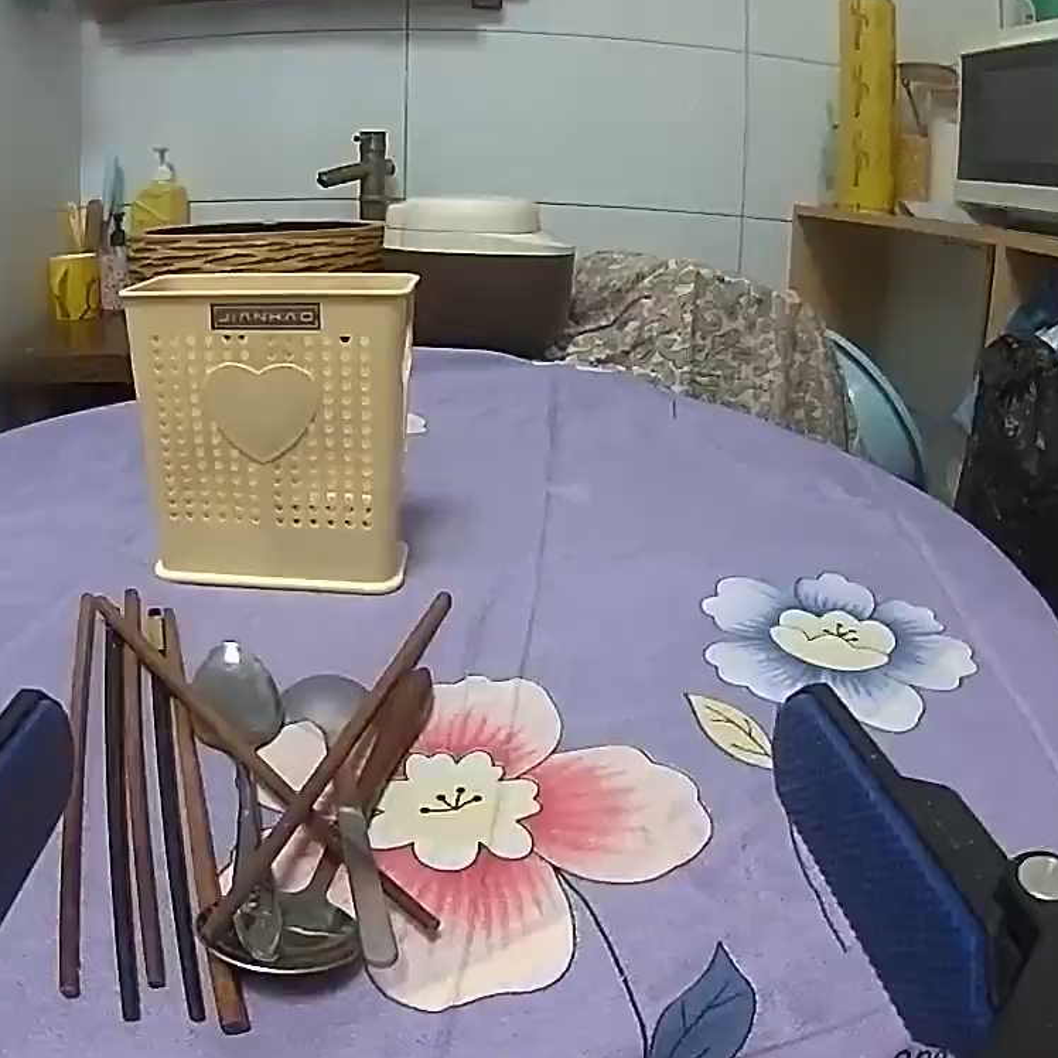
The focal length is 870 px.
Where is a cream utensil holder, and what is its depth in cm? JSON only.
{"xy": [272, 432], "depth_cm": 41.6}
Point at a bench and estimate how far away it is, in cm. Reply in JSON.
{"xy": [709, 338], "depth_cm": 101.2}
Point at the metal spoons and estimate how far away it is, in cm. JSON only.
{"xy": [238, 696], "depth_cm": 32.4}
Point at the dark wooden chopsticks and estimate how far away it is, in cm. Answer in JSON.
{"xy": [137, 806], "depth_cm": 27.6}
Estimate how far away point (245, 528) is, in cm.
43.6
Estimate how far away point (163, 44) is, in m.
1.368
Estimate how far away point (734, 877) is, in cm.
24.3
